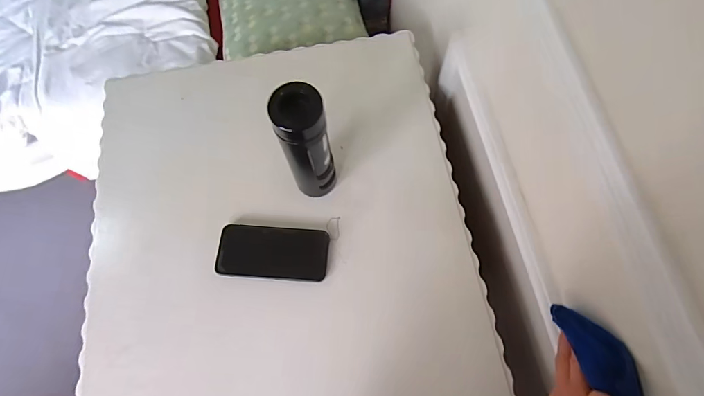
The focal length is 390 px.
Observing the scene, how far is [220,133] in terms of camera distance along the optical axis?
709mm

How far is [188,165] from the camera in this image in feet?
2.270

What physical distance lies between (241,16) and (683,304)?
1085 millimetres

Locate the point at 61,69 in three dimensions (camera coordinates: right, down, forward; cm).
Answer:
(-76.6, -33.9, 102.5)

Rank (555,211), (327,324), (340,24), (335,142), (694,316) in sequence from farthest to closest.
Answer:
(340,24) > (335,142) > (327,324) > (555,211) > (694,316)

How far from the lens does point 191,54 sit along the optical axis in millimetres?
1036

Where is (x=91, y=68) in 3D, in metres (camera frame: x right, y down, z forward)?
(-0.705, -0.352, 1.054)

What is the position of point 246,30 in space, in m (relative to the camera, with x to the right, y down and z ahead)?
(-0.276, -0.437, 1.016)

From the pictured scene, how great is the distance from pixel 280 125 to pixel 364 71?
31.2 centimetres

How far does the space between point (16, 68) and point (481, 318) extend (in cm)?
132.7

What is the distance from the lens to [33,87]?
40.42 inches

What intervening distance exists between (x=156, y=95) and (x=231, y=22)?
44.6cm

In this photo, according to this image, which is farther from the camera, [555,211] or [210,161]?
[210,161]

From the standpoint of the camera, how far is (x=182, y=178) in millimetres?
684

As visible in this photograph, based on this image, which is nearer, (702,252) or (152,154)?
(702,252)

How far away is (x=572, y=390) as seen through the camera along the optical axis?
396mm

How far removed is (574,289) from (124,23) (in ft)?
4.158

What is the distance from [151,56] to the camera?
1027 mm

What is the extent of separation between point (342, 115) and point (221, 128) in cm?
22.4

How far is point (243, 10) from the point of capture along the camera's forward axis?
105.3 centimetres

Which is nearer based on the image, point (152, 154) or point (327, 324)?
point (327, 324)

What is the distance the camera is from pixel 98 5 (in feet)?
3.629

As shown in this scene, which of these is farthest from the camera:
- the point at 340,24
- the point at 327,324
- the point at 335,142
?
the point at 340,24
